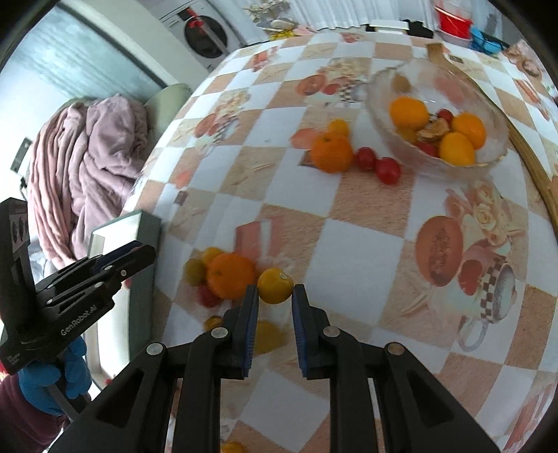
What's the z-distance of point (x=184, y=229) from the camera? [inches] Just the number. 9.3
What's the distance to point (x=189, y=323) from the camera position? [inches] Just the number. 7.7
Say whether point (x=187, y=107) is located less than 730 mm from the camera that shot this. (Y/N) Y
